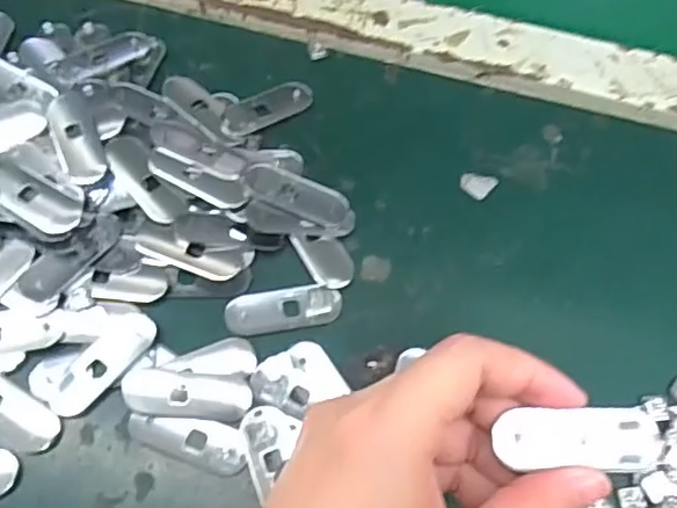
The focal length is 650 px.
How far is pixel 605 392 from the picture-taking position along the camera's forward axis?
280 mm

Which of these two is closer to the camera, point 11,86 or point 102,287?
point 102,287

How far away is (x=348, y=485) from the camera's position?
0.164 metres

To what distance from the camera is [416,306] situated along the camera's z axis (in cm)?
29.2

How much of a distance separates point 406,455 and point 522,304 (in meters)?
0.148

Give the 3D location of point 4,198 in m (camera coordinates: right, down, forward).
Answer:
(-0.148, -0.024, 0.286)

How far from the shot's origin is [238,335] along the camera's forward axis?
0.279 m

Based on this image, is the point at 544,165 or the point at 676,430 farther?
the point at 544,165

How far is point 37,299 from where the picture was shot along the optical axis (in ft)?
0.908

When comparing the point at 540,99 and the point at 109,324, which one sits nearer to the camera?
the point at 109,324

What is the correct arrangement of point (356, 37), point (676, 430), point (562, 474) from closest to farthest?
point (562, 474), point (676, 430), point (356, 37)

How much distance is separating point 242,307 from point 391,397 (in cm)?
12.6

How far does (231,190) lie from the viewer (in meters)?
0.304

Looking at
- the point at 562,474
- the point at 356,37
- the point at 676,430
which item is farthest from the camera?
the point at 356,37

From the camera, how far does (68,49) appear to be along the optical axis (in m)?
0.337

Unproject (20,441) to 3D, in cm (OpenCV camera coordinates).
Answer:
(-12.7, 7.5, 25.8)

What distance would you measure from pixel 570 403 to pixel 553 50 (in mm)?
226

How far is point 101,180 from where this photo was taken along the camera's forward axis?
0.977ft

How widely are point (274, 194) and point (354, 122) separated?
0.063m

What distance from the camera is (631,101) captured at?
34.1cm

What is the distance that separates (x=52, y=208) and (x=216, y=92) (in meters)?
0.101

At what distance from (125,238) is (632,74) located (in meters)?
0.275

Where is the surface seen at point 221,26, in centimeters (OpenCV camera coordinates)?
(-6.4, -12.6, 35.8)
